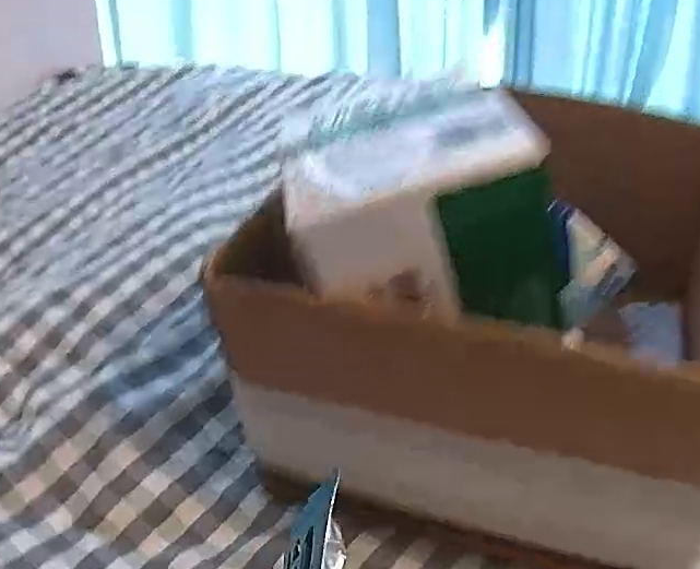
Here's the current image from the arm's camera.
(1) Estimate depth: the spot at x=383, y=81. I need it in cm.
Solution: 70.3 cm.
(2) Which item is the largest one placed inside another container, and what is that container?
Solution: A white and green box is inside the open brown cardboard box.
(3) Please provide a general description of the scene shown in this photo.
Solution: An open brown cardboard box with a pale lower band rests on a surface covered with checkered fabric. A white and green box and several smaller items are inside it, and light blue curtains hang in the background. The image is somewhat blurred, and part of a small blue-green object appears at the bottom edge.
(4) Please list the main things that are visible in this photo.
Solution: Cardboard box, white and green box, smaller items, checkered fabric, curtains, blue-green object
